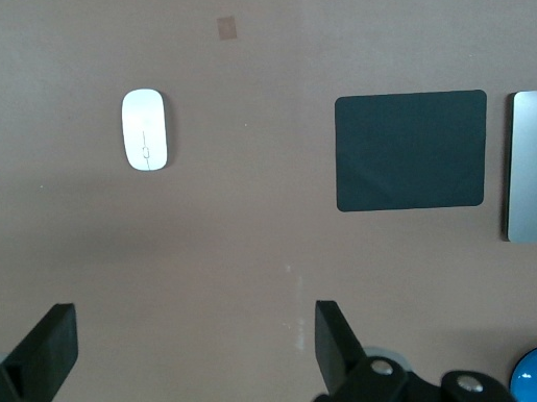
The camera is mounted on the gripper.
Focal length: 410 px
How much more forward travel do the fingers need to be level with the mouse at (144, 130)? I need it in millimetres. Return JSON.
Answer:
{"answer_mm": 389}
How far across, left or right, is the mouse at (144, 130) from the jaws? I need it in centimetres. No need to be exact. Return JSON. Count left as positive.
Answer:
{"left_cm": 10}
